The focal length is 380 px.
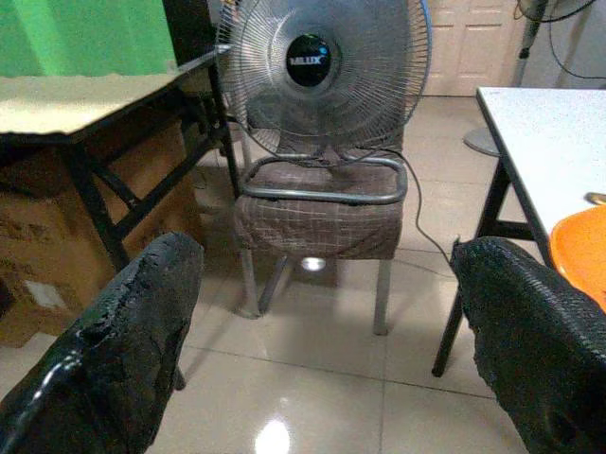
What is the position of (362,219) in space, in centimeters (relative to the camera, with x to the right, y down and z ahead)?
(13.0, -1.0, 82.1)

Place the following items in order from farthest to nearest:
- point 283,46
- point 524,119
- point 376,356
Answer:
point 376,356, point 283,46, point 524,119

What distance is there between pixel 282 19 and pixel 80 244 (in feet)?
2.136

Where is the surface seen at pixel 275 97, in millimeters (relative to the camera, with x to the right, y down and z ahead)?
(-59, -281, 847)

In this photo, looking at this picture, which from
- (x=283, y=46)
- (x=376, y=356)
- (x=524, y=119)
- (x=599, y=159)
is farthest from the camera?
(x=376, y=356)

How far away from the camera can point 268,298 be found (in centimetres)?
113.8

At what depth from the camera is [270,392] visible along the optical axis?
0.910m

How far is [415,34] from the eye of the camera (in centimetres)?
74.7

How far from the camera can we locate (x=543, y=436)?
0.068 m

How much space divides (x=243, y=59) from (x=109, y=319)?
2.816 feet

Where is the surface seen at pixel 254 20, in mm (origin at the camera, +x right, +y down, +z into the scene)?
(-98, -423, 787)

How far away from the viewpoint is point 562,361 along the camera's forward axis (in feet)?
0.203

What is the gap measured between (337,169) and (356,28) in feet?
1.073

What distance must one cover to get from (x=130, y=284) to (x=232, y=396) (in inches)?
36.93

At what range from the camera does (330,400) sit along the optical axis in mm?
881

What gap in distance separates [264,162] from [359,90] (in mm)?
340

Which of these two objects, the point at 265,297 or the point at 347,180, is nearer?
the point at 347,180

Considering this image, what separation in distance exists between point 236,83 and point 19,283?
0.758m

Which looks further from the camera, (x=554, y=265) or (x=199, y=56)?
(x=199, y=56)

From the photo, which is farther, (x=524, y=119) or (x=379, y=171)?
(x=379, y=171)

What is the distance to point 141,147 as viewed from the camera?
0.983 meters

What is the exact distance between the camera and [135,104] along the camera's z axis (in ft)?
2.135

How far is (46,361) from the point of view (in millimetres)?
57
